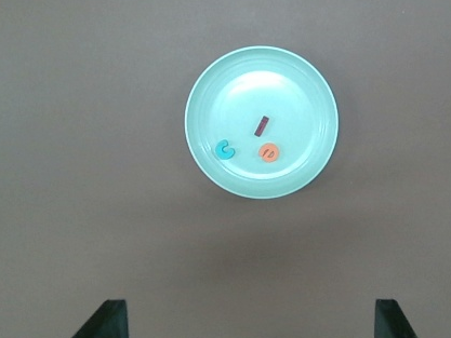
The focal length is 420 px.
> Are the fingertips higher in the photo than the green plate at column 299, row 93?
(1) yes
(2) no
2
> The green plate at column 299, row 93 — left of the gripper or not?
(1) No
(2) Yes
1
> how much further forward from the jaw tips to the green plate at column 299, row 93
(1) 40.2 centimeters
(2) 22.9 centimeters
1
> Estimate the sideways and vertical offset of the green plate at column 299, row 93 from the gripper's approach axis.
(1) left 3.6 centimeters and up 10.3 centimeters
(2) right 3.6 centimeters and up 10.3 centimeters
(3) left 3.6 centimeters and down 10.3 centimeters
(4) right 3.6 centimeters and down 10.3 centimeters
2
